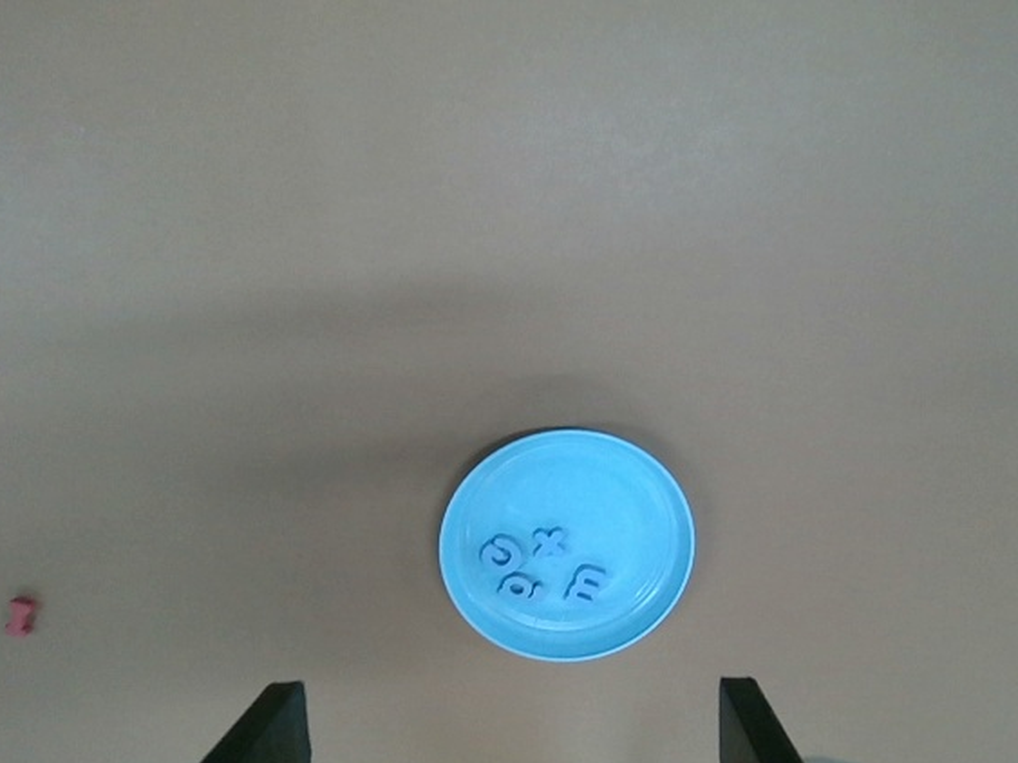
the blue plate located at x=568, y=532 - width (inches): 7.7
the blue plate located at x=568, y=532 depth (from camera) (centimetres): 55.5
